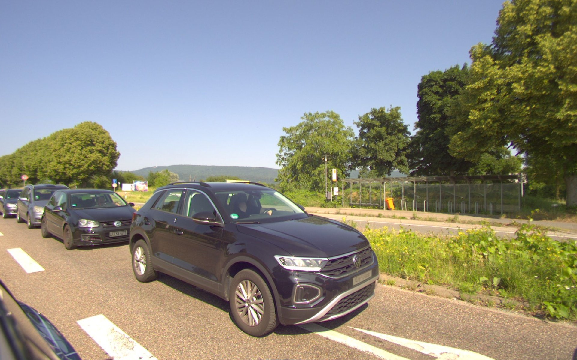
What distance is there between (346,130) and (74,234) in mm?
34364

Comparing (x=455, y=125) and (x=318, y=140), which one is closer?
(x=455, y=125)

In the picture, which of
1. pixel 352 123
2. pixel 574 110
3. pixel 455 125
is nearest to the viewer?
pixel 574 110

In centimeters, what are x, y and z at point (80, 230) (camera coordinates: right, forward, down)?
(-479, 704, 118)

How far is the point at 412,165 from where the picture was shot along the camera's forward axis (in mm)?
34536

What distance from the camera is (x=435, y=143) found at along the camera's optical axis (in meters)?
27.4

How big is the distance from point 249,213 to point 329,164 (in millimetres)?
26658

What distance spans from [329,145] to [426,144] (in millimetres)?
9405

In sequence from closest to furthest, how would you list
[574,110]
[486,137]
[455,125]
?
[574,110]
[486,137]
[455,125]

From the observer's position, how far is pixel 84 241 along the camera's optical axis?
7.08m

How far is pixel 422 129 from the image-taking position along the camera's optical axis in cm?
3088

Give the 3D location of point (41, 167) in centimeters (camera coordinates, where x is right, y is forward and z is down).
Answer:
(-6158, 7623, -282)

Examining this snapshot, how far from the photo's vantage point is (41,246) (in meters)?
7.77

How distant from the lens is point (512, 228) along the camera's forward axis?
1444 cm

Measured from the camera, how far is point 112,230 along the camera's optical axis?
24.3ft

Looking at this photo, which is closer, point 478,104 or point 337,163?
point 478,104

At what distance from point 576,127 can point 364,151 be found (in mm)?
18223

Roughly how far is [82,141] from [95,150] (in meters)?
3.11

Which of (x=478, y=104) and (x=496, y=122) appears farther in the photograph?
(x=478, y=104)

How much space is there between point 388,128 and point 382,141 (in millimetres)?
1485

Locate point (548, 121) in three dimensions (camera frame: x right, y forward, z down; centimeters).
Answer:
(1311, 1484, -277)

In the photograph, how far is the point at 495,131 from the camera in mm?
17347

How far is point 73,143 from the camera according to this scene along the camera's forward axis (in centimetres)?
6588
